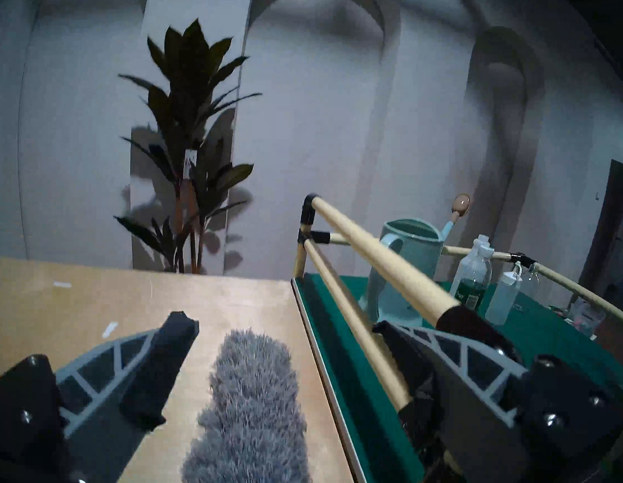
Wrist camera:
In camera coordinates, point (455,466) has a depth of 0.5 ft.
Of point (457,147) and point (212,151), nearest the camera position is point (212,151).
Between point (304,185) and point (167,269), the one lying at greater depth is point (304,185).
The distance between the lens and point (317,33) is 4.6 ft.
